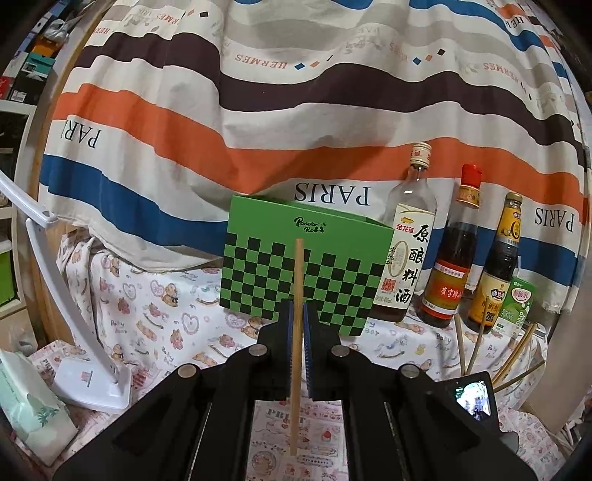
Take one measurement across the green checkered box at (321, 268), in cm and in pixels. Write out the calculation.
Real span ≈ 17.2 cm
Edge pixels: (224, 248), (379, 280)
Apparent span = √((379 - 224)² + (280 - 248)²) = 158 px
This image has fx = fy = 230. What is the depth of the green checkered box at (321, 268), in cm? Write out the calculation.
Distance = focal length × real span / apparent span = 230 × 17.2 / 158 = 25.0 cm
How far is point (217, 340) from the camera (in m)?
0.29
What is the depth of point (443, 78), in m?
0.24
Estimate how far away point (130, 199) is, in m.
0.27
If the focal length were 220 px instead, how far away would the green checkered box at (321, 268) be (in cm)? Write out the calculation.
Distance = focal length × real span / apparent span = 220 × 17.2 / 158 = 23.9 cm
